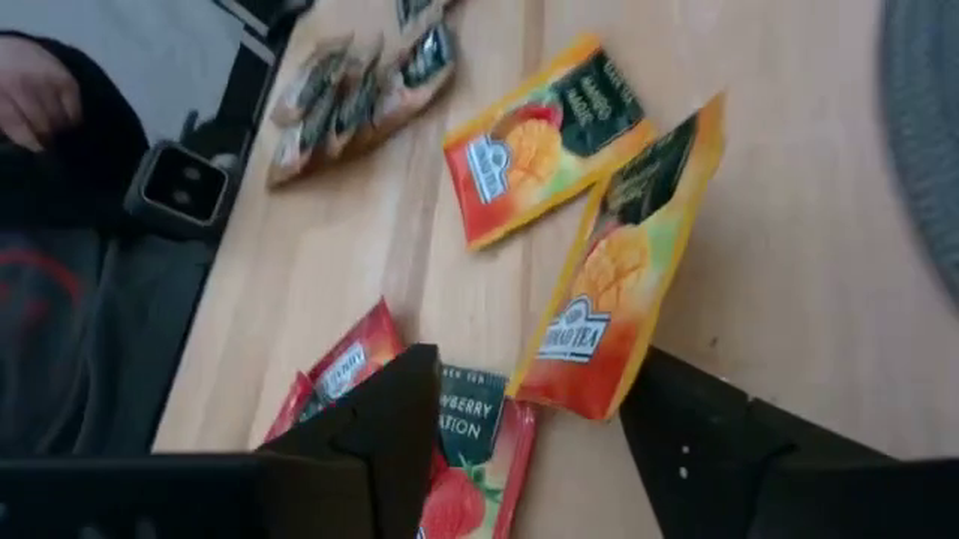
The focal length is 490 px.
Operator: Which direction, left or right as seen in the image, should the orange tea sachet at <567, 126> be nudged to get it farther from the red strawberry sachet at <367, 346>?
Robot: Right.
Operator: Would choosing the orange tea sachet at <567, 126> be an error if the request was for whichever of the orange tea sachet at <567, 126> and the red strawberry sachet at <367, 346> is further right in the image?
Robot: No.
